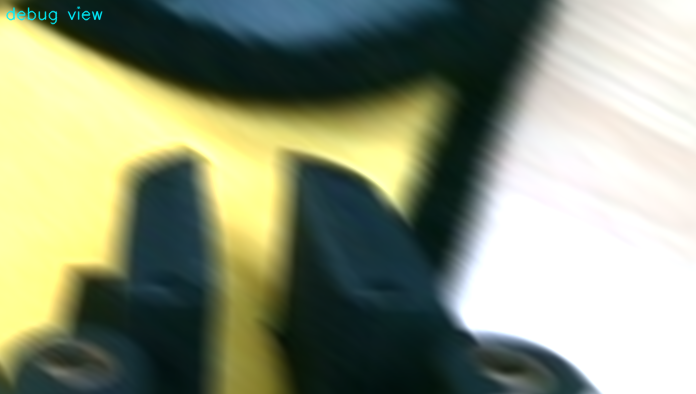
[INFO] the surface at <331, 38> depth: 0.123 m
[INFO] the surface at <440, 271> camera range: 0.116 m
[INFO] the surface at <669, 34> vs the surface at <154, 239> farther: the surface at <669, 34>
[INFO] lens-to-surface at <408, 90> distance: 0.125 m
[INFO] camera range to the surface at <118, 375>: 0.067 m
